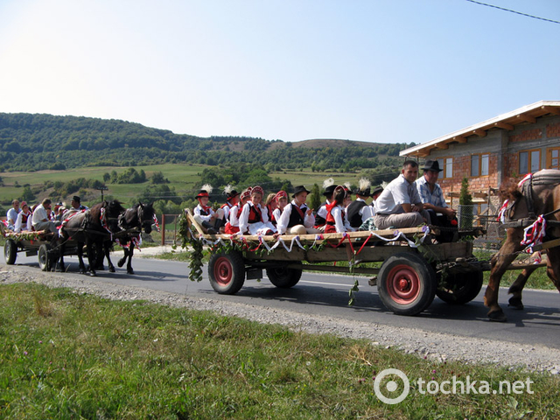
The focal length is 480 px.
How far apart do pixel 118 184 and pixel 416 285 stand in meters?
74.9

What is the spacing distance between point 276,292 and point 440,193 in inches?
157

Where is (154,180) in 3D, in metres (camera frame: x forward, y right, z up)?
(76.00, -19.89, 4.64)

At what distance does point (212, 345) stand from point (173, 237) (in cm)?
2423

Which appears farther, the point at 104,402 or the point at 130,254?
the point at 130,254

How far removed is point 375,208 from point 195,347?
13.3 feet

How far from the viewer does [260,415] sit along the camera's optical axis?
3607mm

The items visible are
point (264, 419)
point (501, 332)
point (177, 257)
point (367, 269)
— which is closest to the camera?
point (264, 419)

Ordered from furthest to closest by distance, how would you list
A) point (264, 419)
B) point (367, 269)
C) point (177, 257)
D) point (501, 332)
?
point (177, 257) > point (367, 269) > point (501, 332) > point (264, 419)

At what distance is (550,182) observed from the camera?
685cm

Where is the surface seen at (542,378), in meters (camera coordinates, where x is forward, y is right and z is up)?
(4.11, 2.25, -1.44)

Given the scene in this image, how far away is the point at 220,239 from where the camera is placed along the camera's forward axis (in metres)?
9.53

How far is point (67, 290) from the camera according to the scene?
9.04 meters

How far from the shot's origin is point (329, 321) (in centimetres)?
693

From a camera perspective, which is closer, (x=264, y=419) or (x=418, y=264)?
(x=264, y=419)

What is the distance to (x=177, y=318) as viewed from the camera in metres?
6.51

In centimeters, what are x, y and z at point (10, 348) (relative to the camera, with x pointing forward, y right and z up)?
(501, -281, -145)

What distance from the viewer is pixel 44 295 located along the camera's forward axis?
27.6ft

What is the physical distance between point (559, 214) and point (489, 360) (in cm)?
295

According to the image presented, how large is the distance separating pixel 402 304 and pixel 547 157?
1970cm

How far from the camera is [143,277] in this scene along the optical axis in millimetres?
12969

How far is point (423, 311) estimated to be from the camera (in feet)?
25.1
